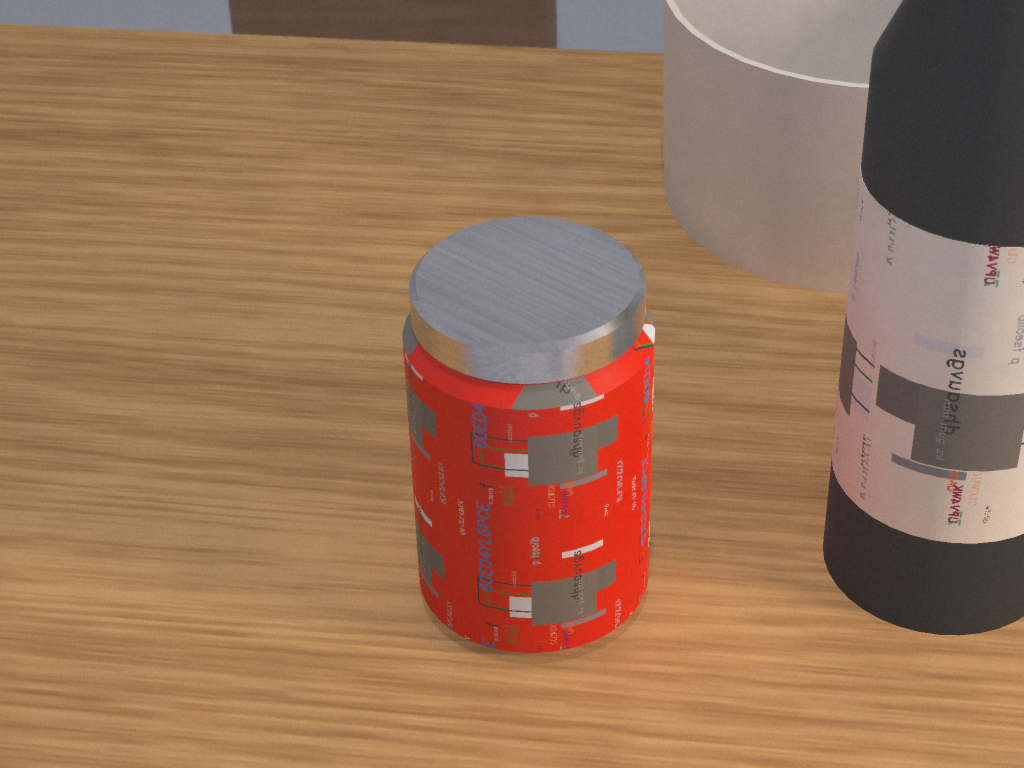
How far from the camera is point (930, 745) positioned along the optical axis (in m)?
0.592

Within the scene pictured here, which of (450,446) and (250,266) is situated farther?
(250,266)

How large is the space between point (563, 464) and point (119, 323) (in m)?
0.271

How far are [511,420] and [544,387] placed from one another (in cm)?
1.4

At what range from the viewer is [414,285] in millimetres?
575

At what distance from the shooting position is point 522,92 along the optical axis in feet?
3.015

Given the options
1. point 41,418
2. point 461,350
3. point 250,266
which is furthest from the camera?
point 250,266

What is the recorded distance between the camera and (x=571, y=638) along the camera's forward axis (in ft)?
2.025

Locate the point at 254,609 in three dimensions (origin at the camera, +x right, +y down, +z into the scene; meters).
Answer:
(-0.085, 0.075, 0.646)

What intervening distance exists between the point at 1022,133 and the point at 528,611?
210 millimetres

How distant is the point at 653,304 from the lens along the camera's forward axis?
30.69 inches

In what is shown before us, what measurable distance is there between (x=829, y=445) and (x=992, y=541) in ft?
0.363

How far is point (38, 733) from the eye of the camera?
604mm

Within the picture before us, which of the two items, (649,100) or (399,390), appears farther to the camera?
(649,100)

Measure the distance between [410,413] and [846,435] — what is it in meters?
0.138

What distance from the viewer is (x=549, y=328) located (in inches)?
21.89

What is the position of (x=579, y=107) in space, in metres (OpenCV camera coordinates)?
(0.031, -0.129, 0.907)

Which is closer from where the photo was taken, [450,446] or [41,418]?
[450,446]

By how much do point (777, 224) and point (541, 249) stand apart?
0.210 m

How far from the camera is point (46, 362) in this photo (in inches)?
29.84

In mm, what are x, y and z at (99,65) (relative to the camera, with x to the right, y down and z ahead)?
(-201, -155, 950)

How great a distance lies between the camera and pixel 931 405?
22.70 inches

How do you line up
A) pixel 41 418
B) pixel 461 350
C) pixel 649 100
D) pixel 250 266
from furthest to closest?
pixel 649 100 → pixel 250 266 → pixel 41 418 → pixel 461 350
